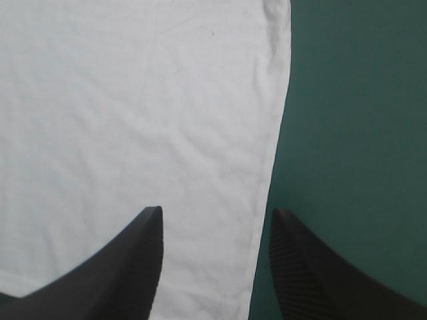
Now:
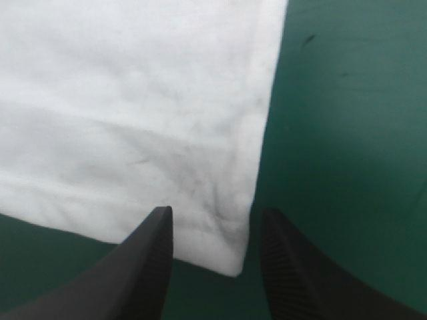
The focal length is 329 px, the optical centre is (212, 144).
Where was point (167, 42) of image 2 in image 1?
[220, 263]
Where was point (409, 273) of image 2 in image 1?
out of view
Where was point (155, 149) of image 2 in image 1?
[211, 307]
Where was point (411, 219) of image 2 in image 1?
out of view
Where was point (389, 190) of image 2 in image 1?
out of view
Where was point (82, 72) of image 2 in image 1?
[184, 271]
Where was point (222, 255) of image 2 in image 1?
out of view
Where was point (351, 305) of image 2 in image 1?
on the gripper
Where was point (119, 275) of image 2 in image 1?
on the gripper
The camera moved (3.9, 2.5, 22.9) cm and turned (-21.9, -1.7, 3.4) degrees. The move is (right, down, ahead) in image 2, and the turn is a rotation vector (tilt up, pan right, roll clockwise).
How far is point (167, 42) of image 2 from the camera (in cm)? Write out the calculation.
Match in image 1: (220, 263)
Lens distortion: small
With the camera's turn undone = (220, 263) rotated by (21.9, 1.7, -3.4) degrees = (232, 132)
Disparity in y = 132 - 42 = 90 px
Pixels from centre = 132 - 144 = -12 px
Depth = (focal length · move down - pixels from centre · move ahead) / disparity = (329 · 2.5 - (-12) · 22.9) / 90 = (822.5 - (-274.8)) / 90 = 1097.3 / 90 = 12.2 cm
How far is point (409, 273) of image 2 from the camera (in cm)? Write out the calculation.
Match in image 1: out of view, so can't triangulate
Depth by eye ≈ 12.7 cm
